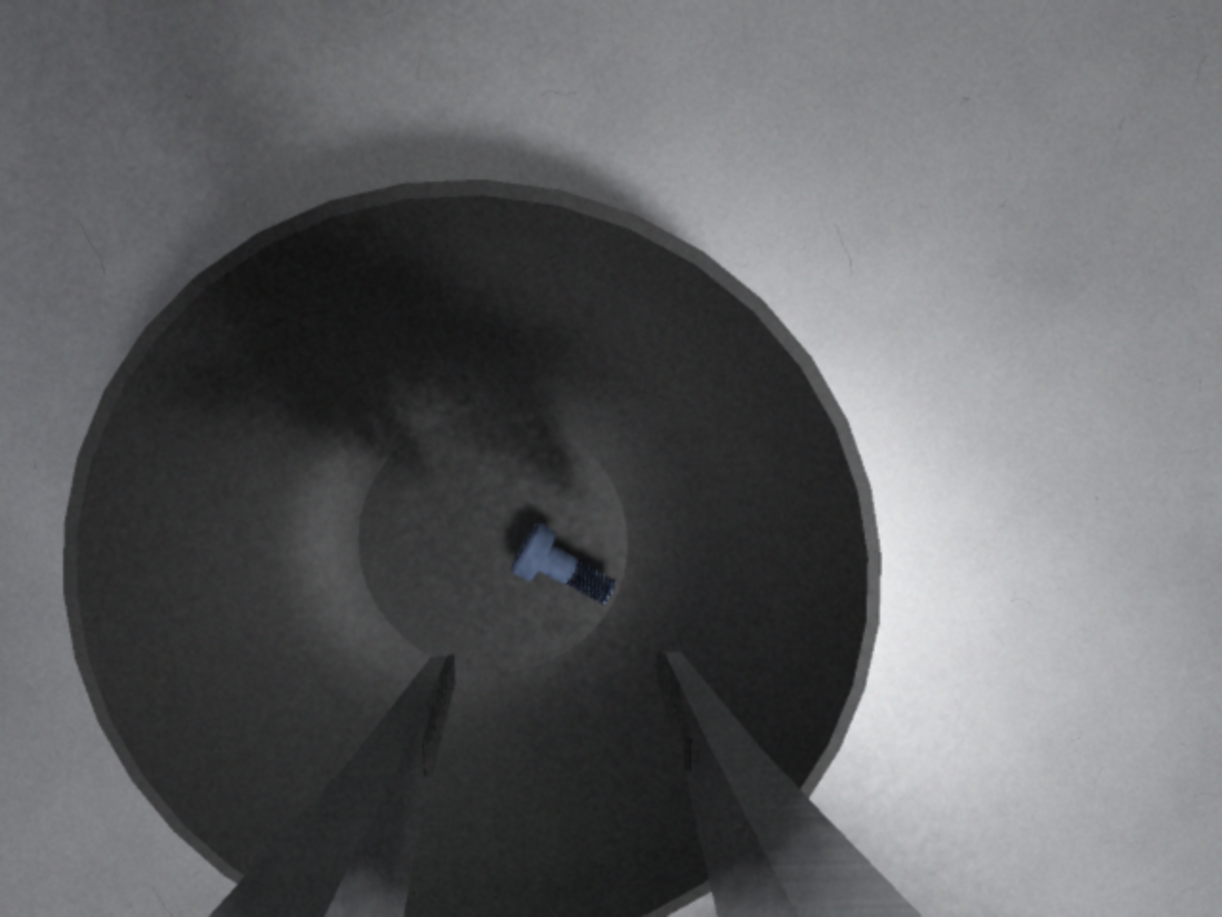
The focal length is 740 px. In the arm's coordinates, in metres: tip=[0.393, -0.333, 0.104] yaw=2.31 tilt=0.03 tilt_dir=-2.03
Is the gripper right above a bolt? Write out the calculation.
Bolt: pixel (558, 566)
Where the gripper would land: (557, 575)
Gap right in the picture ~ 0.001 m
Gap up in the picture ~ 0.004 m
Picture right, in the arm's axes = (cos(yaw), sin(yaw)) = (cos(2.31), sin(2.31)) = (-0.674, 0.739)
Picture up, in the arm's axes = (-sin(yaw), cos(yaw)) = (-0.739, -0.674)
Move = gap right * picture right + gap up * picture up = 0.001 * (-0.674, 0.739) + 0.004 * (-0.739, -0.674) = (-0.004, -0.002) m
New position = tip + move = (0.393, -0.333) + (-0.004, -0.002) = (0.389, -0.335) m
Length of the move = sqrt((-0.004)**2 + (-0.002)**2) = 0.004 m
Lined up (within 0.02 m)? 0.004 < 0.02, so yes
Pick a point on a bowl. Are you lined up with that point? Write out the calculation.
Bowl: pixel (398, 507)
Where the gripper would land: (557, 575)
Gap right in the picture ~ -0.044 m
Gap up in the picture ~ 0.017 m
Picture right, in the arm's axes = (cos(yaw), sin(yaw)) = (cos(2.31), sin(2.31)) = (-0.674, 0.739)
Picture up, in the arm's axes = (-sin(yaw), cos(yaw)) = (-0.739, -0.674)
Move = gap right * picture right + gap up * picture up = -0.044 * (-0.674, 0.739) + 0.017 * (-0.739, -0.674) = (0.017, -0.044) m
New position = tip + move = (0.393, -0.333) + (0.017, -0.044) = (0.410, -0.377) m
Length of the move = sqrt(0.017**2 + (-0.044)**2) = 0.047 m
Lined up (within 0.02 m)? 0.047 >= 0.02, so no
